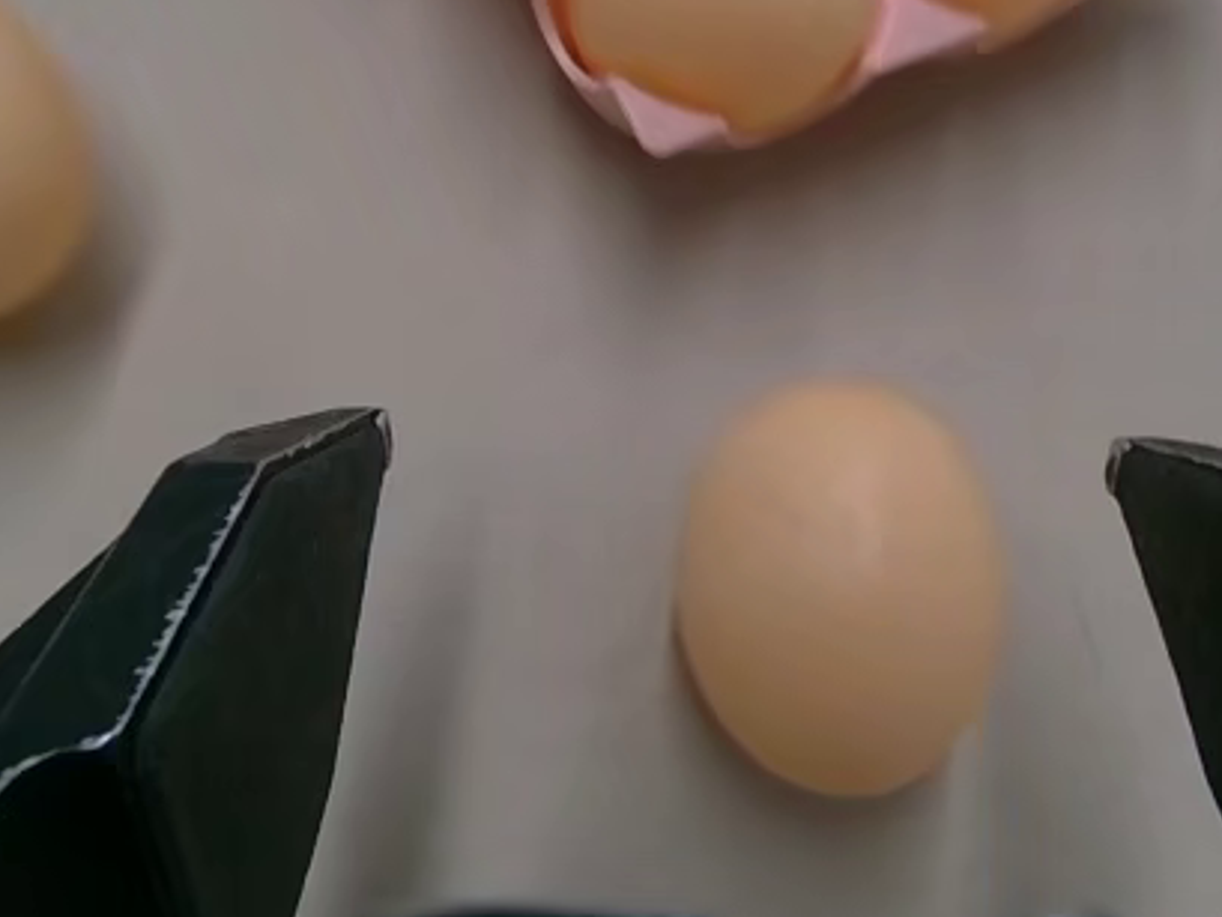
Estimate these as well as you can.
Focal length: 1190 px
Q1. In this gripper camera view, is the egg narrow enough to fit between fingers that open to 20 millimetres? Return a boolean.
A1. False

Q2. With the gripper camera fixed, should the egg be shifted right or left to centre it horizontally?
A2. Left.

